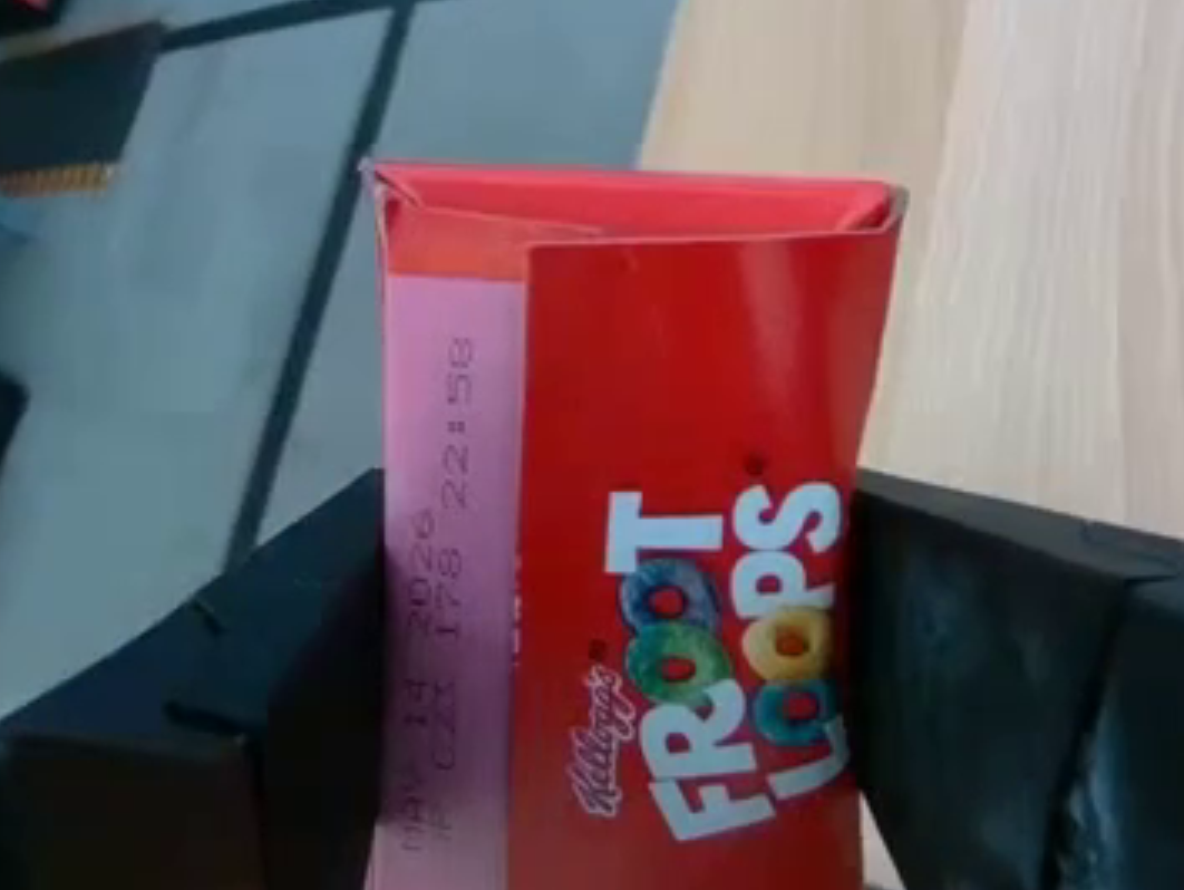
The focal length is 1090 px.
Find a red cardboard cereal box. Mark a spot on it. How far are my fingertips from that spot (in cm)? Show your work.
Where the fingertips would meet: pixel (592, 518), depth ≈ 11.0 cm
Red cardboard cereal box: pixel (633, 316), depth ≈ 8.1 cm
Forward = object depth - fingertip depth = 8.1 - 11.0 = -2.9 cm
Right of the fingertips ≈ 0.0 cm
Down from the fingertips ≈ -2.0 cm
Distance = √(forward² + right² + down²) = √((-2.9)² + 0.0² + (-2.0)²) = 3.5 cm
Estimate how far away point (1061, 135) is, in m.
0.302
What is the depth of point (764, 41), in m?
0.376
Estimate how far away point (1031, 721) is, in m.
0.065
